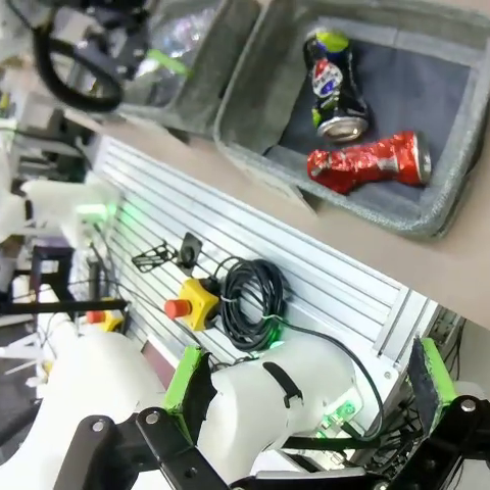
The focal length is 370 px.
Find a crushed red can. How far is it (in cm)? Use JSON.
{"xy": [399, 158], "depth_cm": 34.3}
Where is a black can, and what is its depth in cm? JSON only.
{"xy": [341, 114], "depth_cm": 37.6}
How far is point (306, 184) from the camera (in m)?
0.356
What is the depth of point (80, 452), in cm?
7.5
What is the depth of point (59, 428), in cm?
24.3
